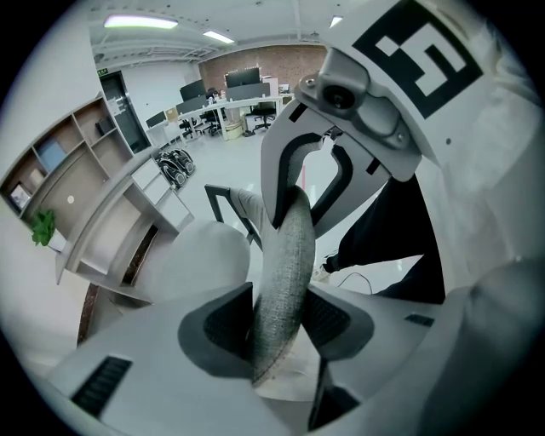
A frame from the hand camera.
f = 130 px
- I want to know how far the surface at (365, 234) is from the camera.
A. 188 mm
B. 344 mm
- B
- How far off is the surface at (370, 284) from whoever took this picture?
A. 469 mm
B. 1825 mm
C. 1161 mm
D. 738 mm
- D
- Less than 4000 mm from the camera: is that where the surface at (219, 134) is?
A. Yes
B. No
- A
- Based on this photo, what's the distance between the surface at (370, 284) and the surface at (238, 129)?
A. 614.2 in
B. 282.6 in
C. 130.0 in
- C
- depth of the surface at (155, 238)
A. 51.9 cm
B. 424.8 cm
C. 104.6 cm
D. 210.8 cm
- C
